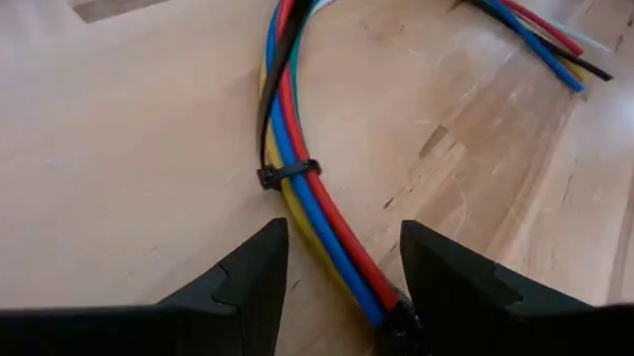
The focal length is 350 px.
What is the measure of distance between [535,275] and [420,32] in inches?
5.72

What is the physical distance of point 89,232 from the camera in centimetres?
9.3

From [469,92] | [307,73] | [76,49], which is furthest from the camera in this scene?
[469,92]

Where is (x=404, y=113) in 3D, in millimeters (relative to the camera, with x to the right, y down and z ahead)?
(42, -31, 166)

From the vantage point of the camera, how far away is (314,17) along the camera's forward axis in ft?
0.573

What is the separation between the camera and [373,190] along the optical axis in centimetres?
13.7

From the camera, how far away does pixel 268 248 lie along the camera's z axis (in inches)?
3.20

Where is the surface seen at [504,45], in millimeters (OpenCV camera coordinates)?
(130, -92, 237)

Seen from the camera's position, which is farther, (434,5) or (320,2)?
(434,5)

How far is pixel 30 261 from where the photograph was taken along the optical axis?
0.085 meters

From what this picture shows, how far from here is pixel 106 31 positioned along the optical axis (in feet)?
0.412

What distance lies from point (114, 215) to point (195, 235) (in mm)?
23

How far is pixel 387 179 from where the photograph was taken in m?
0.143

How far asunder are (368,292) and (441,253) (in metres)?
0.034

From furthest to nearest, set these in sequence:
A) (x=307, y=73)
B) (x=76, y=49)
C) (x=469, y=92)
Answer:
(x=469, y=92) > (x=307, y=73) > (x=76, y=49)

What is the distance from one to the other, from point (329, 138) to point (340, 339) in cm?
7.5

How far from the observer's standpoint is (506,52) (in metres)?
0.232

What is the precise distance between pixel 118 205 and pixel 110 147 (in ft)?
0.066

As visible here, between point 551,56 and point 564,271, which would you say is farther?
point 551,56

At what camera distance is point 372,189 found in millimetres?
137

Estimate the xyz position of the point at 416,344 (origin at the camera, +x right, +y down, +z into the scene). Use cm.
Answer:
(3.0, 5.0, 10.3)

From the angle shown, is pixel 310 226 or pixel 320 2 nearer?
pixel 310 226

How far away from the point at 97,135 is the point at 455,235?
0.136 meters
